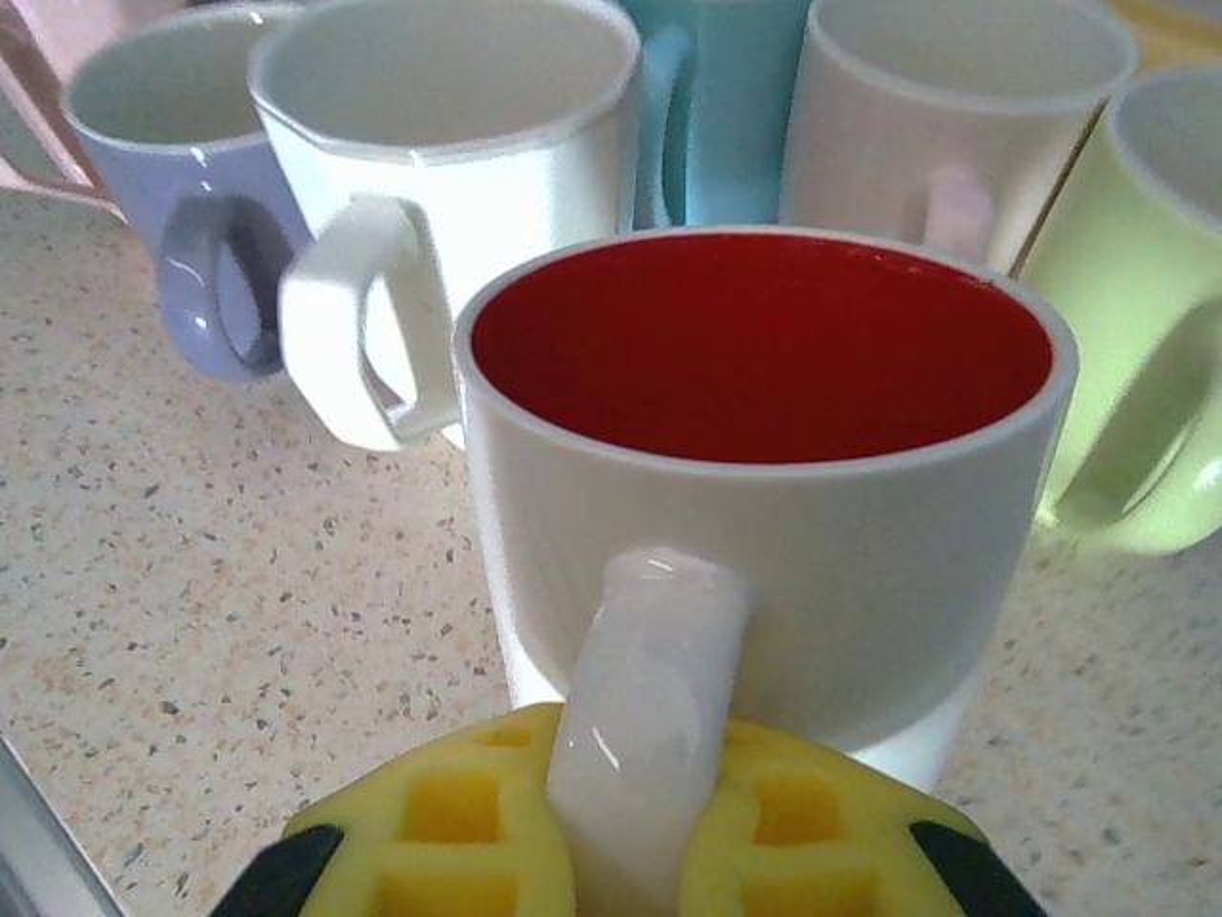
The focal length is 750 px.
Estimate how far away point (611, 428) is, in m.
0.132
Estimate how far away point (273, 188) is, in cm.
19.6
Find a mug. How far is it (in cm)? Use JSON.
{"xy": [944, 113], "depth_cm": 16.8}
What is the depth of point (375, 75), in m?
0.183
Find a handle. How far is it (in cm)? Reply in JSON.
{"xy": [375, 239], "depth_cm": 13.9}
